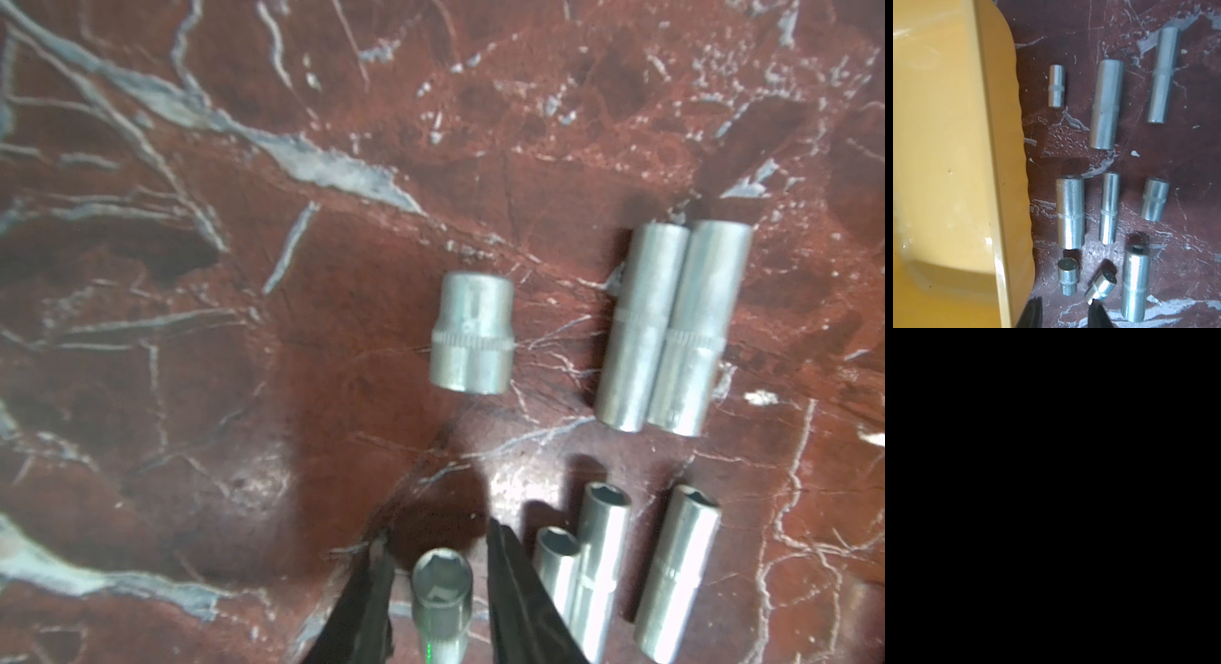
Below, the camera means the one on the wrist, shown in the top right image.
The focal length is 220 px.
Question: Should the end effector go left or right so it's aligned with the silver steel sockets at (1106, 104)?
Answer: Right, no doubt.

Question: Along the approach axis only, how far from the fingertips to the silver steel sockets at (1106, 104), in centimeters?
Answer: Close to 7.5 centimeters.

